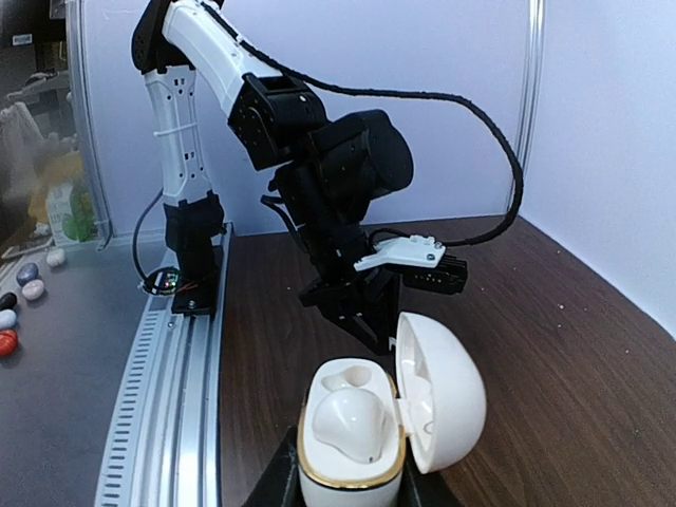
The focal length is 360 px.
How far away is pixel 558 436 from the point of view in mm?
310

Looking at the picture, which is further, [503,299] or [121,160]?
[121,160]

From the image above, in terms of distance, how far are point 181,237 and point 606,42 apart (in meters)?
0.869

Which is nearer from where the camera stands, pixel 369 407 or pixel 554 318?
pixel 369 407

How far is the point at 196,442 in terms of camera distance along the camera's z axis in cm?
31.0

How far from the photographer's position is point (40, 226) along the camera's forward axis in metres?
0.707

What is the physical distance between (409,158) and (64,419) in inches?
18.43

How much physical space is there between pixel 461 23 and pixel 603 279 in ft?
2.031

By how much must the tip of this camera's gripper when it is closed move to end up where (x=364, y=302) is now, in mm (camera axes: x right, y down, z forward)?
(18, -9, 223)

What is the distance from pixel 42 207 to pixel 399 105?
3.029 feet

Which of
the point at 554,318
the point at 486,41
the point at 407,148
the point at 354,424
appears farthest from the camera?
the point at 486,41

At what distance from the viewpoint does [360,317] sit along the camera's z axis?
1.108 ft

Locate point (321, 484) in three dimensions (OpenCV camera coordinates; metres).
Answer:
(-0.004, 0.048, 0.063)

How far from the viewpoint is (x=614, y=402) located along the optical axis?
1.102 feet

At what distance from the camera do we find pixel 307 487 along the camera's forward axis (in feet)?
0.215

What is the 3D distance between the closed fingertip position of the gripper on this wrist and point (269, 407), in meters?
0.304

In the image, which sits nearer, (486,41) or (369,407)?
(369,407)

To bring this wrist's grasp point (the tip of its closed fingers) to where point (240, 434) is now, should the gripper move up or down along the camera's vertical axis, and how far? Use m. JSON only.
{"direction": "down", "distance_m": 0.135}

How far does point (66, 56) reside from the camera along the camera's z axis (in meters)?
0.519

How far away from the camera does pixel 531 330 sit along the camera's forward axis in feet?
1.544

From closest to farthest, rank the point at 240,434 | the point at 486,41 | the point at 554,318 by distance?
1. the point at 240,434
2. the point at 554,318
3. the point at 486,41

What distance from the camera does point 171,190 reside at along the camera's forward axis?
0.465 m

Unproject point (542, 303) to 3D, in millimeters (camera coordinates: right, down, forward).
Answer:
(328, 86, 524)

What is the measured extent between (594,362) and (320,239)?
416 mm

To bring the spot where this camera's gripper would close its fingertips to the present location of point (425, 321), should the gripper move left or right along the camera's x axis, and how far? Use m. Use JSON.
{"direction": "right", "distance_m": 0.019}

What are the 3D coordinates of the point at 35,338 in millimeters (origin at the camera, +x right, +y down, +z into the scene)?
(-478, 136, 402)

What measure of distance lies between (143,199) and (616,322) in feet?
3.076
